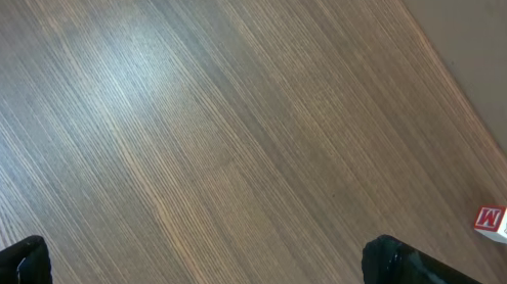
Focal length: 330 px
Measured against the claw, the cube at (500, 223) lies right.
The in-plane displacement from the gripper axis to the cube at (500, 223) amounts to 0.306m to the right and 0.164m down.
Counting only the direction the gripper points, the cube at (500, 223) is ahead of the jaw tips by 0.203m.
